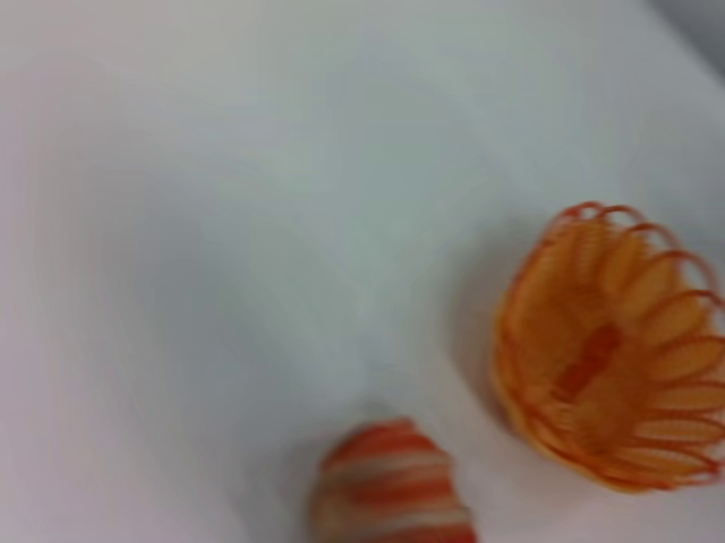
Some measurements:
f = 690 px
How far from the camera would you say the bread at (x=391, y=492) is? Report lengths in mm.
237 millimetres.
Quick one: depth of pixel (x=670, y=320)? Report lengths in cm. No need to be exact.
39 centimetres.
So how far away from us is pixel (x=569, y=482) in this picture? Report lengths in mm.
335 millimetres.
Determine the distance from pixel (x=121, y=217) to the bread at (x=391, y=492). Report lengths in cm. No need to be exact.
16 centimetres.
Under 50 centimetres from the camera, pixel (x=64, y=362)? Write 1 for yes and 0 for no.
1
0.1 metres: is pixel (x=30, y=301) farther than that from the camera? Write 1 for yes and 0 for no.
1
